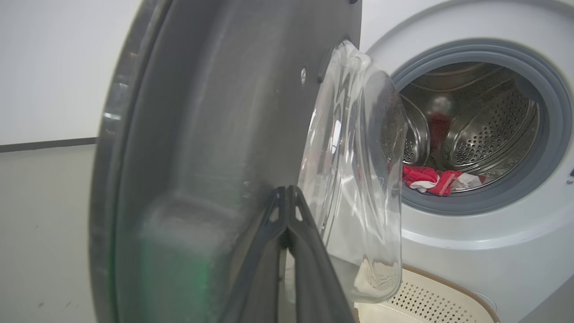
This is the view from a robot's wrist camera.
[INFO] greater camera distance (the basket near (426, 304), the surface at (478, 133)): the surface at (478, 133)
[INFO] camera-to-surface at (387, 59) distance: 0.40 m
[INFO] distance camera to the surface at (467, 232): 0.45 m
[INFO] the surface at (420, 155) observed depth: 0.77 m
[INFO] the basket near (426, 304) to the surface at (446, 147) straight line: 0.48 m
